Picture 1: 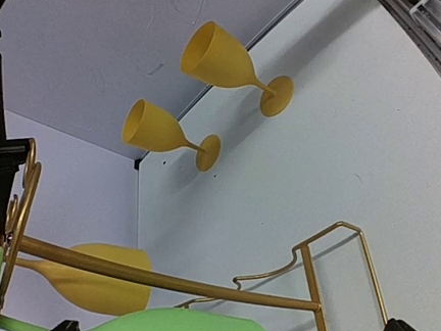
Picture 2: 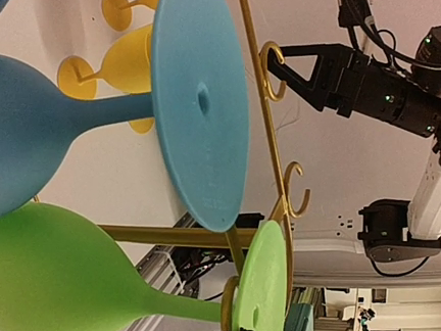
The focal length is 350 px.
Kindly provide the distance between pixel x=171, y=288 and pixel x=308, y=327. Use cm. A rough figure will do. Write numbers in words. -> Fifty-one centimetres.
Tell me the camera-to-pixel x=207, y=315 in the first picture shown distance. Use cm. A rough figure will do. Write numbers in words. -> Twenty-one centimetres.
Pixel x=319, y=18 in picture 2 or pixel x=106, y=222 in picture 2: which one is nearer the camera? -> Pixel x=106, y=222 in picture 2.
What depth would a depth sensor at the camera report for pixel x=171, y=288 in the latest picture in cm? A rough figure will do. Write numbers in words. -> Sixty-two centimetres.
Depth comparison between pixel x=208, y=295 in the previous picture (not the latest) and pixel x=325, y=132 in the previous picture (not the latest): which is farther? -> Pixel x=325, y=132 in the previous picture (not the latest).
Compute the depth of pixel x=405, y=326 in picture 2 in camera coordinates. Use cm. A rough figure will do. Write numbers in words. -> Four hundred eighty-two centimetres.
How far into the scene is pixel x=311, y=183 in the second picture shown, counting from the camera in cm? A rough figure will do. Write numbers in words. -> Seventy-eight centimetres.
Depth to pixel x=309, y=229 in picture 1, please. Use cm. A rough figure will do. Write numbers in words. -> Forty-three centimetres.
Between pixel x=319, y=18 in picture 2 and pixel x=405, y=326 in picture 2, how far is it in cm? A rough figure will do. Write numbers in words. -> Five hundred ninety-one centimetres.
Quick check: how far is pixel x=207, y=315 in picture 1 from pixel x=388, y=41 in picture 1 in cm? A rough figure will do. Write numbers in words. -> Forty-one centimetres.
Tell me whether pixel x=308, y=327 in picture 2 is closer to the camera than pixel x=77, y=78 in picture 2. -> No.
